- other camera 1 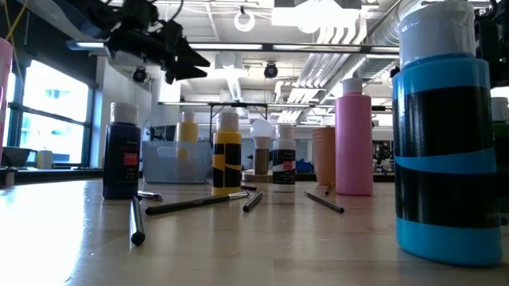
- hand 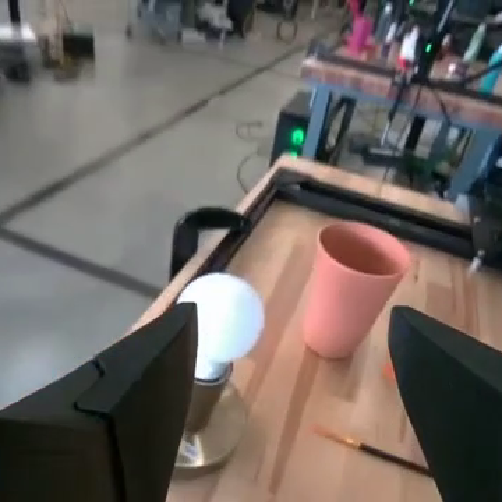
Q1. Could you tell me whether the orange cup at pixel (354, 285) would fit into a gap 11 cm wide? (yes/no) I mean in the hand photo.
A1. yes

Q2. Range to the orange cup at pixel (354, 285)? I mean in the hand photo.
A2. approximately 38.8 cm

